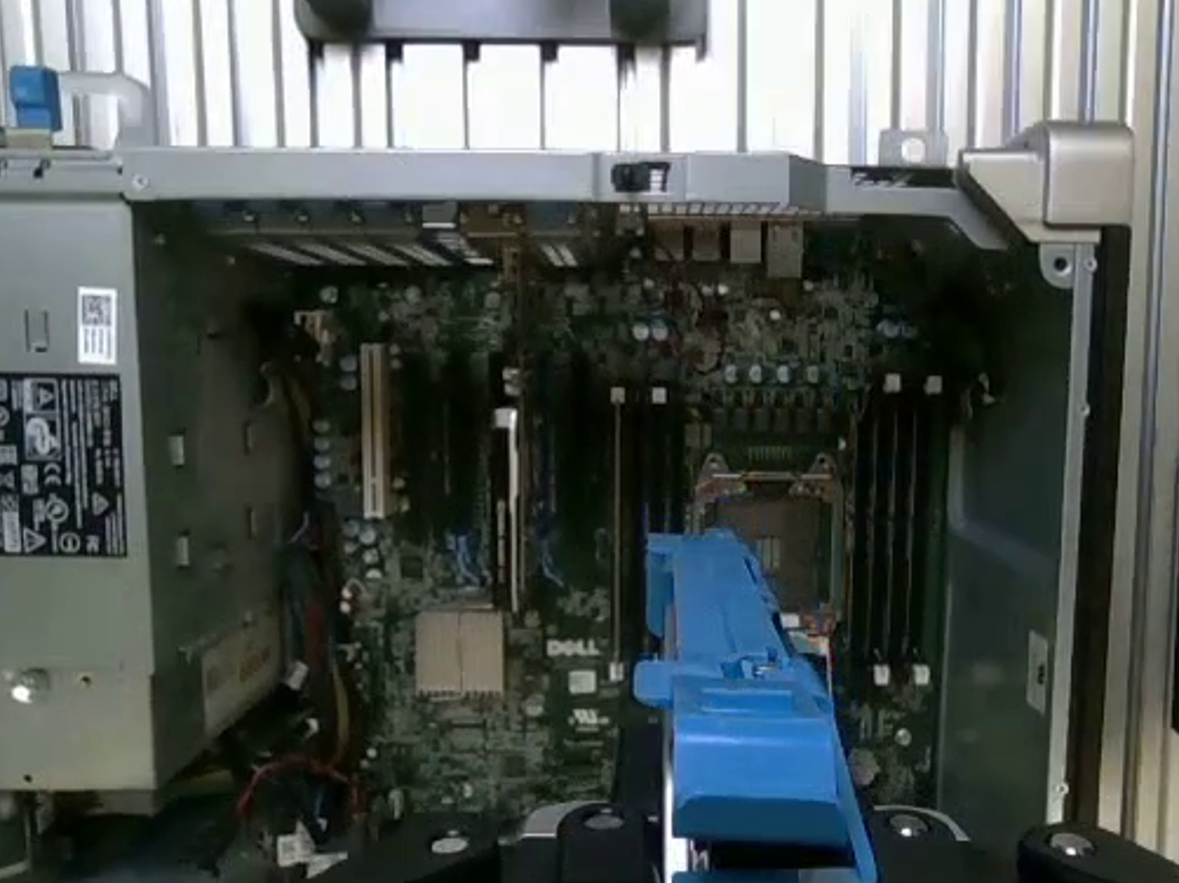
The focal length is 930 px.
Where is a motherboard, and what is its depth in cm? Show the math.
Position in the image: (473, 616)
Opposite edges: (320, 513), (942, 513)
Size in pixels = 942 - 320 = 622 px
Physical size: about 31.8 cm
Depth = focal length * physical size / size in pixels = 930 * 31.8 / 622 = 47.5 cm
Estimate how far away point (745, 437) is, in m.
0.474
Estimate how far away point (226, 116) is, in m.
0.468
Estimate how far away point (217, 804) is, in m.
0.430
